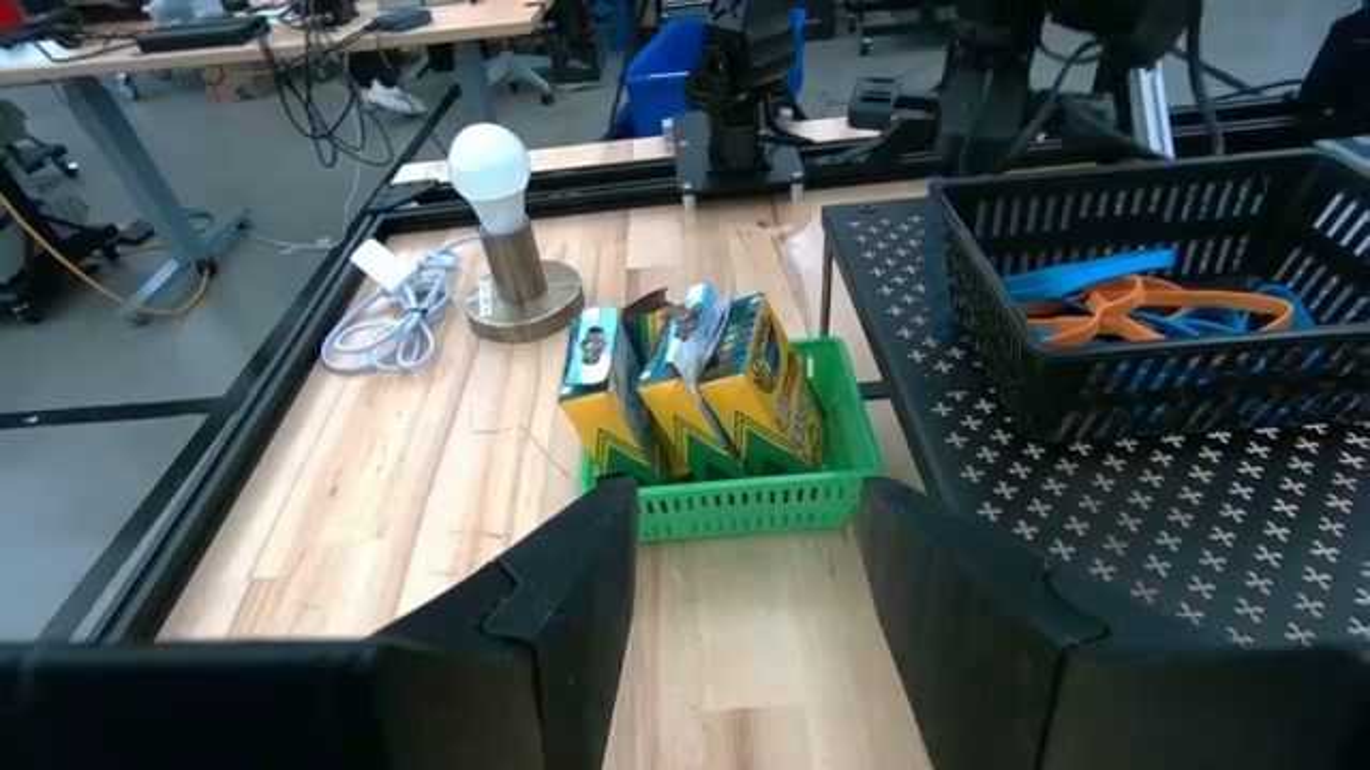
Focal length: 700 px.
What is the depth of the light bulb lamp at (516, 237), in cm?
50.6
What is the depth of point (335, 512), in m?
0.430
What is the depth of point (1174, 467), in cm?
22.7
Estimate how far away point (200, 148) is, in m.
3.418
